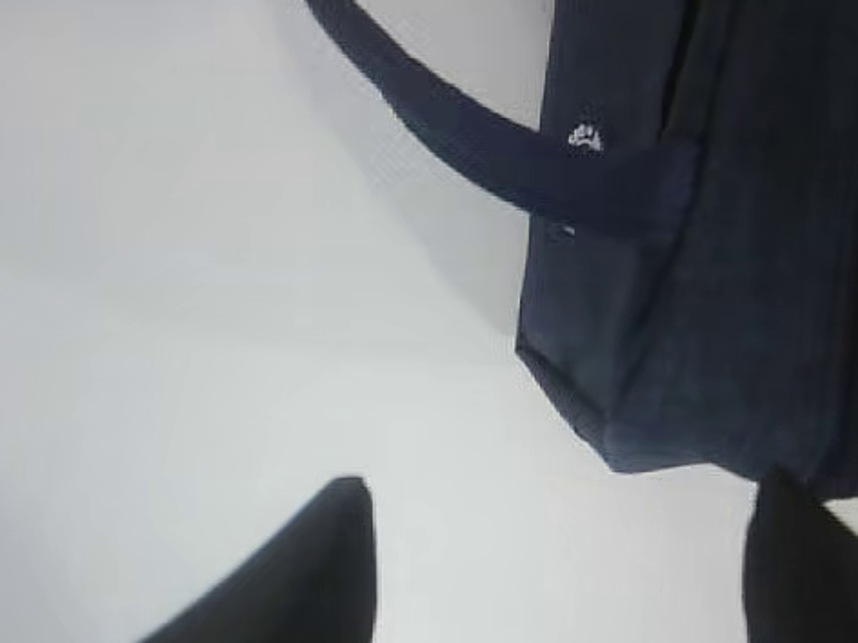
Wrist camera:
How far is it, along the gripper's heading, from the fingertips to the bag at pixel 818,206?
3.0 inches
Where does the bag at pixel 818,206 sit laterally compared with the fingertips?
Right: 2.1 inches
